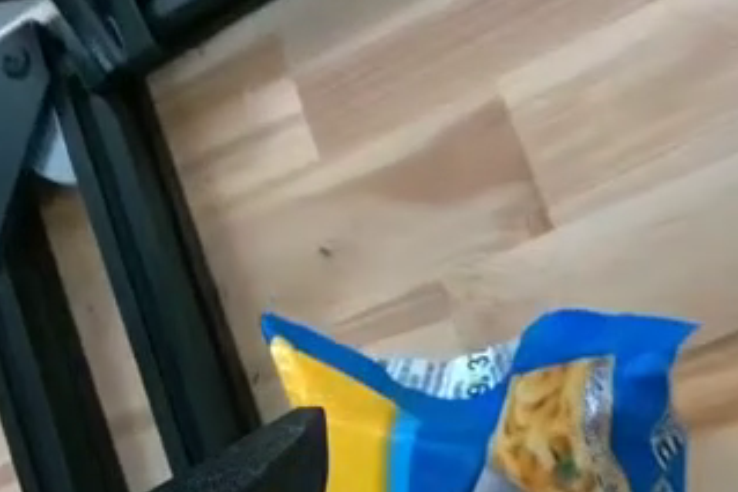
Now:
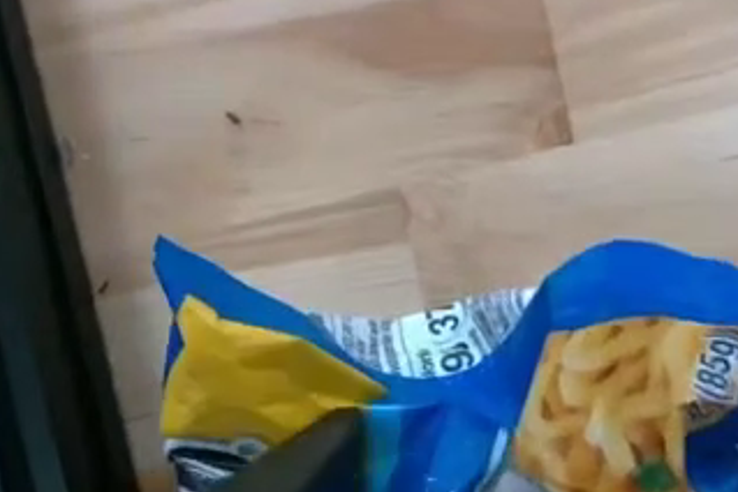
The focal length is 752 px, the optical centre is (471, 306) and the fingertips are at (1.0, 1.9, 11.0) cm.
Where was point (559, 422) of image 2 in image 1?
[513, 437]
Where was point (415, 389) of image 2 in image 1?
[440, 409]
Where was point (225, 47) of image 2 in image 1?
[313, 204]
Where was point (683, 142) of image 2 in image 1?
[629, 216]
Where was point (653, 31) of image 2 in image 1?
[594, 142]
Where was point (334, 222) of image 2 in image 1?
[399, 311]
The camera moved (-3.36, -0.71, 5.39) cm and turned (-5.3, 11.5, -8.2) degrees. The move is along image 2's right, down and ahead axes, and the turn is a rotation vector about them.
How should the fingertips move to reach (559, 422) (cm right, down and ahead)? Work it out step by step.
Match in image 1: (513, 437)
Lens distortion: small
Without the rotation = (513, 437) rotated by (5.3, -11.5, 8.2) degrees = (348, 361)
Parallax in x = 348 - 559 = -211 px
Pixels from centre = 348 - 471 = -123 px
Depth = (focal length * move right - pixels from centre * move ahead) / parallax = (752 * (-3.36) - (-123) * 5.39) / (-211) = (-2526.72 - (-662.97)) / (-211) = -1863.75 / (-211) = 8.8 cm
Right of the camera = (x - centre x) * depth / focal length = (559 - 471) * 8.8 / 752 = 1.0 cm
Down from the camera = (y - centre y) * depth / focal length = (422 - 306) * 8.8 / 752 = 1.4 cm
From the fingertips = (right, down, depth) - fingertips = (1.0, 1.4, 8.8) - (1.0, 1.9, 11.0) = (0.0, -0.5, -2.2) cm
Between the fingers? maybe
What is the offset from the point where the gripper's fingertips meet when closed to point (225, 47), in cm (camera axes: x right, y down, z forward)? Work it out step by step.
Match in image 1: (313, 204)
Lens distortion: small
Without the rotation = (313, 204) rotated by (5.3, -11.5, 8.2) degrees = (165, 88)
Parallax in x = 165 - 225 = -60 px
Pixels from centre = 165 - 471 = -306 px
Depth = (focal length * move right - pixels from centre * move ahead) / parallax = (752 * (-3.36) - (-306) * 5.39) / (-60) = (-2526.72 - (-1649.34)) / (-60) = -877.38 / (-60) = 14.6 cm
Right of the camera = (x - centre x) * depth / focal length = (225 - 471) * 14.6 / 752 = -4.8 cm
Down from the camera = (y - centre y) * depth / focal length = (47 - 306) * 14.6 / 752 = -5.0 cm
From the fingertips = (right, down, depth) - fingertips = (-4.8, -5.0, 14.6) - (1.0, 1.9, 11.0) = (-5.8, -6.9, 3.6) cm
Between the fingers? no
